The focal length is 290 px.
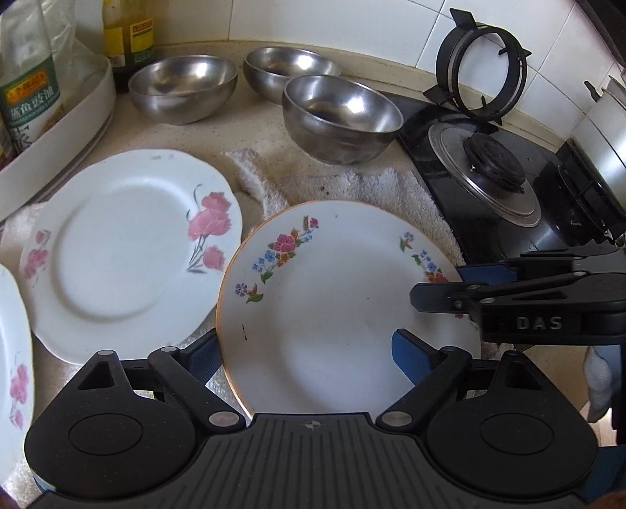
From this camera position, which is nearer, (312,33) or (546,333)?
(546,333)

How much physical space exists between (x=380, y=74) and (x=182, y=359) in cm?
50.2

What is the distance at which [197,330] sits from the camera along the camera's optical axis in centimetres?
15.3

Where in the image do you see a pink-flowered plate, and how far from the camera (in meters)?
(125,251), 0.169 meters

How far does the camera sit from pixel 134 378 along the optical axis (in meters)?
0.077

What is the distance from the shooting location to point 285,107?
0.219 metres

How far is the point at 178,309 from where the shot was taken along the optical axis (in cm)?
15.3

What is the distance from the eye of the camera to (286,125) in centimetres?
23.7

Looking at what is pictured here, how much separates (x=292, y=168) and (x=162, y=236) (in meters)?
0.129

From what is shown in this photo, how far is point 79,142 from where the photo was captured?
189 millimetres

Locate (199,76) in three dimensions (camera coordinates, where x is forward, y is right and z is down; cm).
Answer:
(25.4, -12.3, -20.7)

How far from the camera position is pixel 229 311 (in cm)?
14.0

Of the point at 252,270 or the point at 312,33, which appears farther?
the point at 312,33

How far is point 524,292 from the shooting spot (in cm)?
11.0

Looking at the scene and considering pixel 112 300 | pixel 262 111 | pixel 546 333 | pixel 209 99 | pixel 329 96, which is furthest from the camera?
pixel 262 111

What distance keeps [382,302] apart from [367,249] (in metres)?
0.035

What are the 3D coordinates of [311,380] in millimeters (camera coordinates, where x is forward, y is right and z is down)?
(143, 0, 60)

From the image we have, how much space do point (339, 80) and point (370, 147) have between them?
9.7cm
